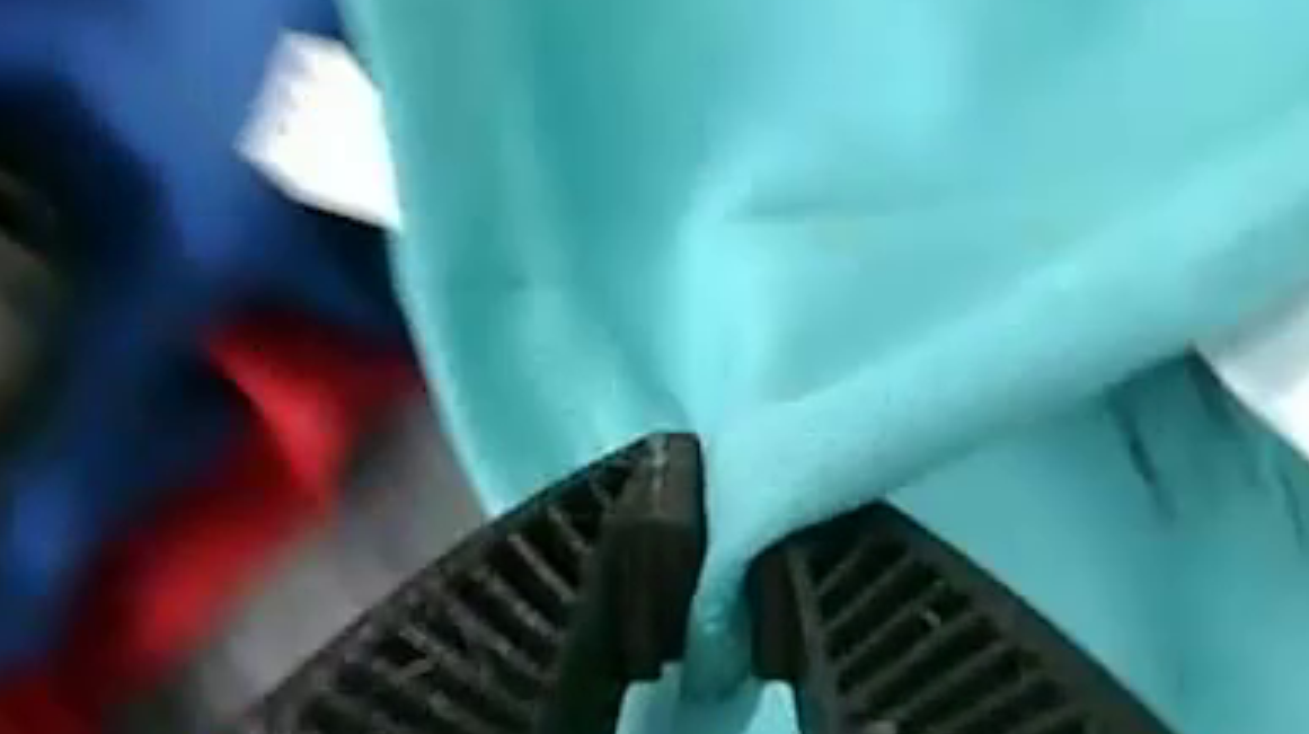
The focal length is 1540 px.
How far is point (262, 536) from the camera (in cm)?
18.4
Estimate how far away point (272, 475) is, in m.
0.182
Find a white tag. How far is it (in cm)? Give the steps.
Location: (312, 133)
Edges: (310, 204), (362, 72)
Size in the image = √((362 − 310)² + (204 − 72)²) = 142 px
True size ≈ 1.4 cm
Distance = focal length × true size / size in the image = 1540 × 1.4 / 142 = 15.2 cm
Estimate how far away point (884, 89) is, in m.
0.168
